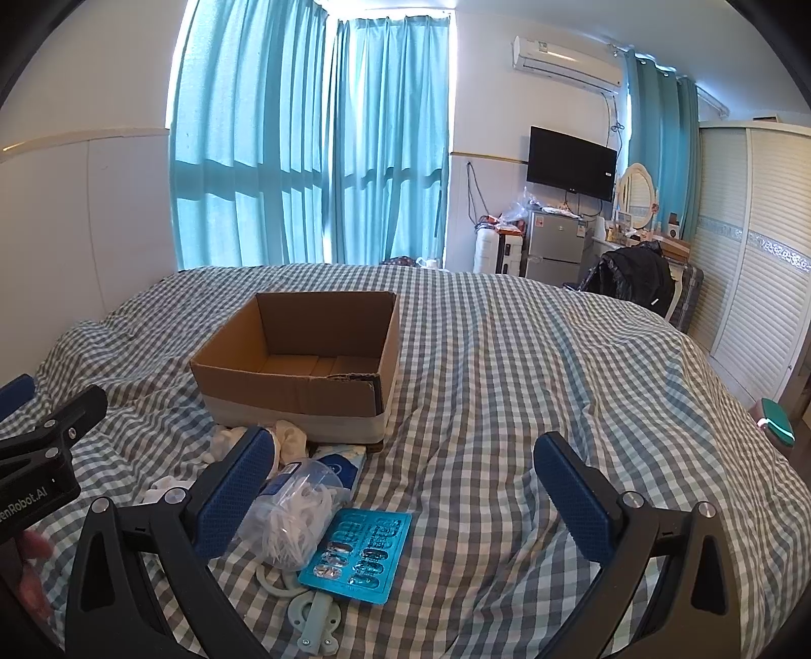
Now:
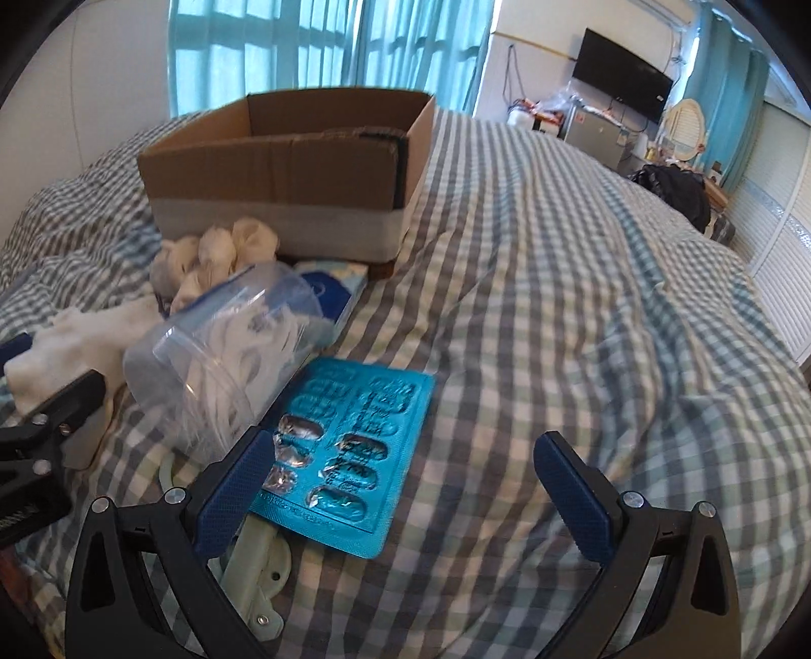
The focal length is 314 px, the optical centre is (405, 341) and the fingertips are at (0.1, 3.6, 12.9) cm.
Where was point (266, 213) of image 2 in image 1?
[295, 418]
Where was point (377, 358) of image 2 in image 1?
[378, 506]
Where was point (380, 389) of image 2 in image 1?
[381, 524]
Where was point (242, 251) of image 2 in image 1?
[285, 445]
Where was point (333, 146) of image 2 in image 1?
[335, 384]
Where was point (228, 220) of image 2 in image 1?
[268, 420]
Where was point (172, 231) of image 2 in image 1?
[223, 419]
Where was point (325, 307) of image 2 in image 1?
[343, 481]
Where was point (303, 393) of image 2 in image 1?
[338, 530]
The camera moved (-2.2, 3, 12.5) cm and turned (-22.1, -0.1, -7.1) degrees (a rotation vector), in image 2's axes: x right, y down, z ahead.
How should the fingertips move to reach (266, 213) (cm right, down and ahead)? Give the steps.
In image 1: (295, 418)
Lens distortion: too large to triangulate
Depth: about 17.9 cm
Right of the camera: about -9.2 cm
Down from the camera: about -8.4 cm
From the fingertips = (right, down, depth) - fingertips = (-9.2, -8.4, 17.9) - (0.1, 3.6, 12.9) = (-9.3, -12.0, 5.0) cm
Is that point where the fingertips would close? no
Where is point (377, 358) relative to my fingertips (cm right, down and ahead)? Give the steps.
In image 1: (378, 506)
Lens distortion: too large to triangulate
Depth: about 17.2 cm
Right of the camera = (x - centre x) * depth / focal length = (377 - 405) * 17.2 / 314 = -1.5 cm
Down from the camera = (y - centre y) * depth / focal length = (358 - 341) * 17.2 / 314 = 0.9 cm
From the fingertips = (right, down, depth) - fingertips = (-1.5, 0.9, 17.2) - (0.1, 3.6, 12.9) = (-1.6, -2.7, 4.3) cm
Is that point where the fingertips would close? no
